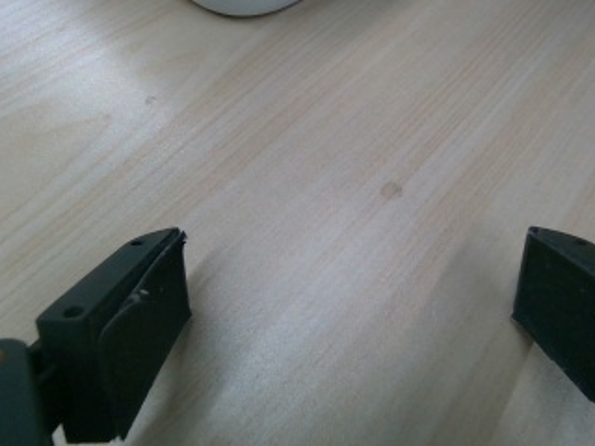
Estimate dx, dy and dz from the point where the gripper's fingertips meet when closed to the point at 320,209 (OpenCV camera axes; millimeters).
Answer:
(-7, -12, 2)

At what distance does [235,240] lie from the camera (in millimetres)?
111

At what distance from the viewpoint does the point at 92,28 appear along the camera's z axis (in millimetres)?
155

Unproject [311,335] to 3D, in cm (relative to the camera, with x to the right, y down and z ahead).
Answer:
(0.3, 2.7, 9.9)

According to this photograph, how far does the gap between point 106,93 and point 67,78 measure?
0.055 feet

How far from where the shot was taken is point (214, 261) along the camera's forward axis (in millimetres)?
109

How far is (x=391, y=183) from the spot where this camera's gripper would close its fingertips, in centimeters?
2.5

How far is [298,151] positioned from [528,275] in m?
0.073

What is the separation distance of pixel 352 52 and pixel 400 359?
0.352ft

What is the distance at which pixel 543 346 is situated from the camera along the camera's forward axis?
8.7cm

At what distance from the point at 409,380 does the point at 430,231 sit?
4.0 centimetres

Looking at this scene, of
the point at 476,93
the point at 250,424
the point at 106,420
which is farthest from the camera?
the point at 476,93

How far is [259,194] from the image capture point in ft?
0.388

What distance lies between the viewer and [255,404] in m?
0.092

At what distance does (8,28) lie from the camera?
0.512 feet

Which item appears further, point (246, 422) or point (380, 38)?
point (380, 38)

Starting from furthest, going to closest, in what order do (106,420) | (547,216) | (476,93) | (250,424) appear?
(476,93) > (547,216) > (250,424) > (106,420)

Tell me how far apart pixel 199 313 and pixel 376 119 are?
81 millimetres

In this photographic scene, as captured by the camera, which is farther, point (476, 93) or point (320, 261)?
point (476, 93)

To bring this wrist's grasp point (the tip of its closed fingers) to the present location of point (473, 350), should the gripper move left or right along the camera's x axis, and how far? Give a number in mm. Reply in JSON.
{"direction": "right", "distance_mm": 29}

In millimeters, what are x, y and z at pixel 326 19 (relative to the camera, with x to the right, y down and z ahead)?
(11, -79, 155)

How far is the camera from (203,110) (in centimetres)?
13.4

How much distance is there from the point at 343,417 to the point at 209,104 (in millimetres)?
102

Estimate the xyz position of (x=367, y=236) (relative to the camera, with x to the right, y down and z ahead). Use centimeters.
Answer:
(1.9, 0.4, 11.1)

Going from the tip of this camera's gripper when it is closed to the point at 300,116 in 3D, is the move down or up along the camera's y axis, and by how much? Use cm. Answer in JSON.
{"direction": "up", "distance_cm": 4.2}

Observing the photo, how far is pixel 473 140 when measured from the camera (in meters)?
0.126

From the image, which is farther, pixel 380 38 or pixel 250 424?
pixel 380 38
